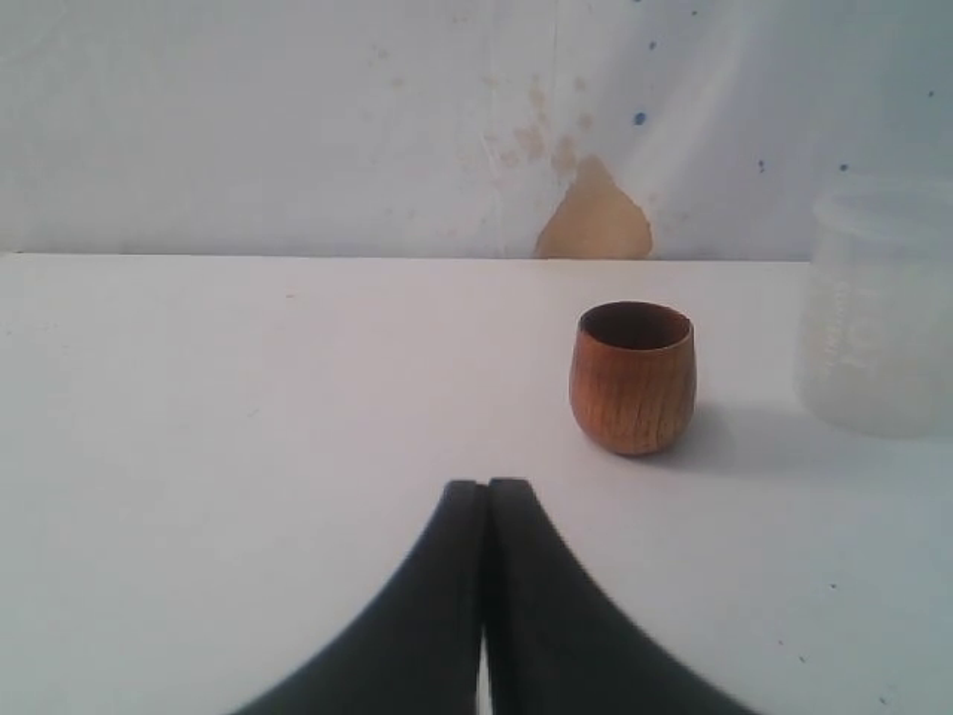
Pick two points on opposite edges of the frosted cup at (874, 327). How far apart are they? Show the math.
True size ≈ 16.1 cm
Opposite edges: (874, 179), (874, 434)
Size in pixels = 434 − 179 = 255 px
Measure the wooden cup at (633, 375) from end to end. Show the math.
True size ≈ 9.6 cm
Opposite edges: (633, 303), (633, 455)
Size in pixels = 455 − 303 = 152 px
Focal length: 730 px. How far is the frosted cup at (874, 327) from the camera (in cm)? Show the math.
Distance = focal length × true size ÷ size in pixels = 730 × 16.1 ÷ 255 = 46.1 cm
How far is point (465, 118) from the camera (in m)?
0.681
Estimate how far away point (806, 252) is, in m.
0.706
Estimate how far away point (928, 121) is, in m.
0.638
